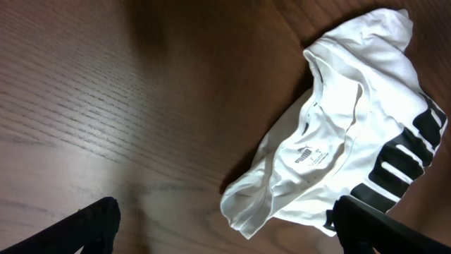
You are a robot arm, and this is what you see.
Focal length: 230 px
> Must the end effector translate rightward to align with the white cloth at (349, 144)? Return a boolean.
True
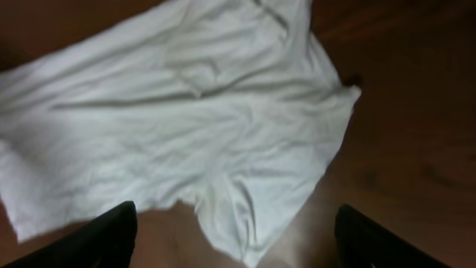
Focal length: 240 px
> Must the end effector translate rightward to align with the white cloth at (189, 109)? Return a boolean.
False
